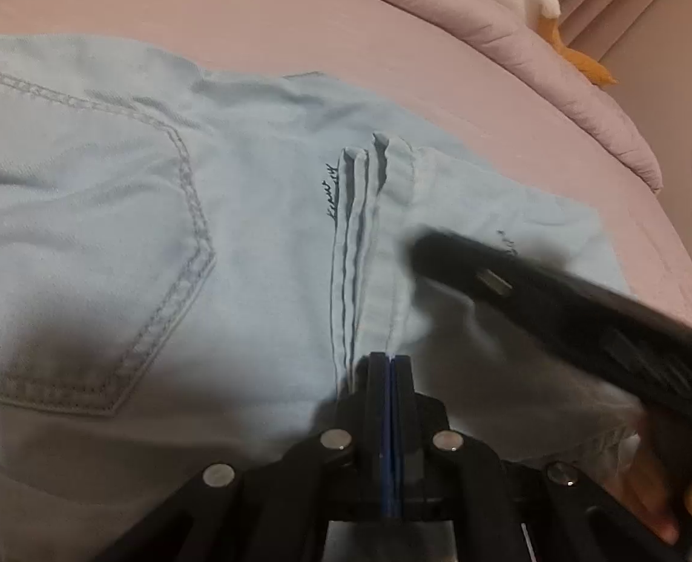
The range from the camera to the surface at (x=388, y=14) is 35.0 cm.
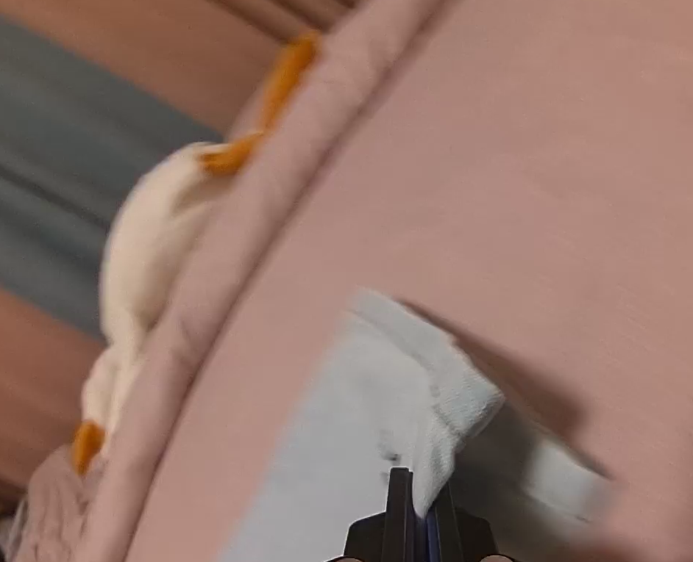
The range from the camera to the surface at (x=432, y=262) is 22.4 cm.
